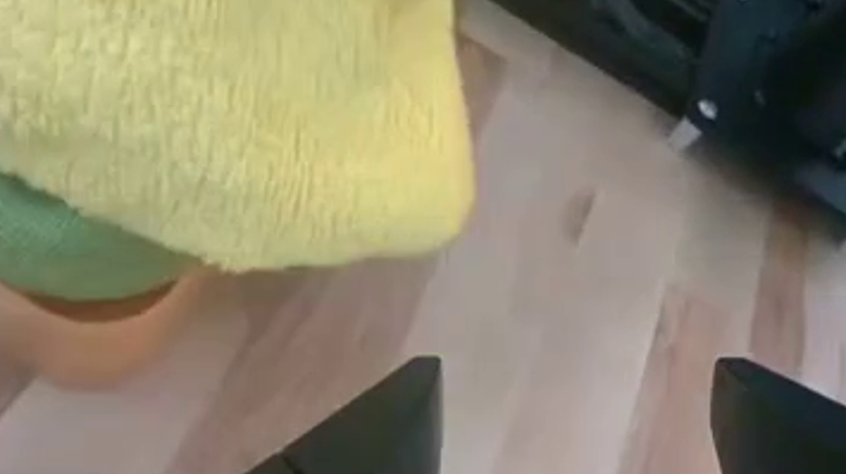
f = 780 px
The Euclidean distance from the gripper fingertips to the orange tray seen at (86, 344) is 0.152 m.
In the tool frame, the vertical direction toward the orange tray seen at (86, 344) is down.
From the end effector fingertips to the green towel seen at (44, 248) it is 0.143 m.
